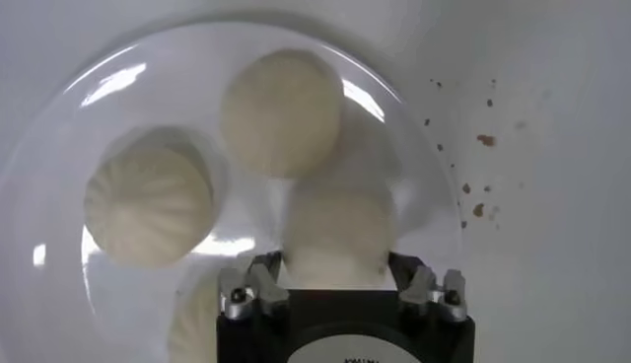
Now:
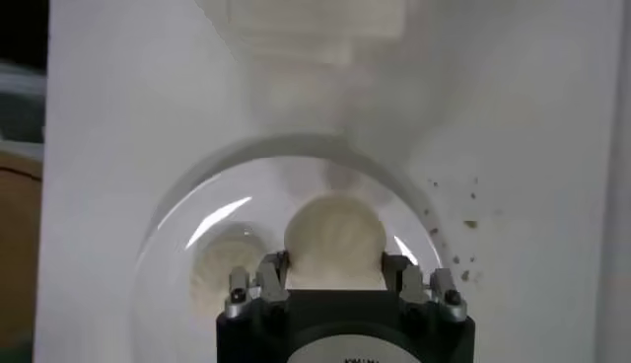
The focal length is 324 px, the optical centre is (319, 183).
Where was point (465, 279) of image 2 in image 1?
[479, 215]
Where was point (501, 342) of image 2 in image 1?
[524, 299]
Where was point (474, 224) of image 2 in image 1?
[491, 141]
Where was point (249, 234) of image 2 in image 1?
[179, 145]
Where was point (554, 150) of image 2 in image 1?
[595, 42]
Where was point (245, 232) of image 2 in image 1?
[174, 142]
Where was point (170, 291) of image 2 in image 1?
[60, 226]
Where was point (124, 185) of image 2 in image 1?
out of view
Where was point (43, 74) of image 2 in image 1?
out of view
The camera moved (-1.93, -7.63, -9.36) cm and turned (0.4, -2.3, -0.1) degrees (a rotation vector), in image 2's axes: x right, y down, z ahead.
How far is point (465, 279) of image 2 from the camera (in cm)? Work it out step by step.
Same point in image 1: (479, 215)
Lens distortion: small
Without the rotation = (479, 215) rotated by (-0.4, 2.3, 0.1) degrees = (496, 218)
Shift in y = 218 − 279 = -61 px
Pixels from centre = 218 − 183 = 35 px
Depth = (focal length × move down − pixels from centre × move ahead) / shift = (324 × (-7.63) − 35 × (-9.36)) / (-61) = (-2472.12 − (-327.6)) / (-61) = -2144.52 / (-61) = 35.2 cm
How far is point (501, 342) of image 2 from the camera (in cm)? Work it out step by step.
Same point in image 1: (524, 299)
Lens distortion: small
Without the rotation = (524, 299) rotated by (-0.4, 2.3, 0.1) degrees = (543, 305)
Shift in x = 543 − 501 = 42 px
Pixels from centre = 543 − 319 = 224 px
Depth = (focal length × move right − pixels from centre × move ahead) / shift = (324 × (-1.93) − 224 × (-9.36)) / 42 = (-625.32 − (-2096.64)) / 42 = 1471.32 / 42 = 35.0 cm
